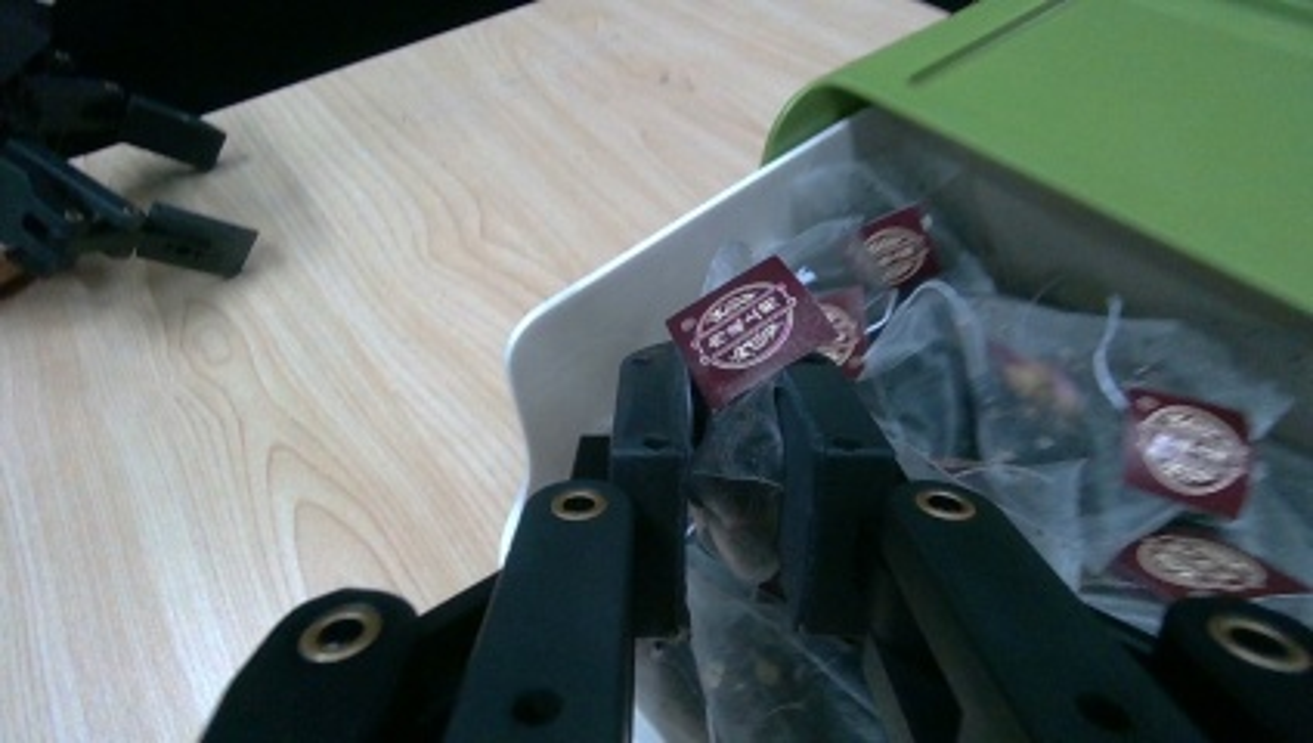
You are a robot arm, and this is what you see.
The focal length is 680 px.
the maroon square label at column 754, row 326_width (centimeters)	2.0
the maroon square label at column 754, row 326 depth (centimeters)	9.9
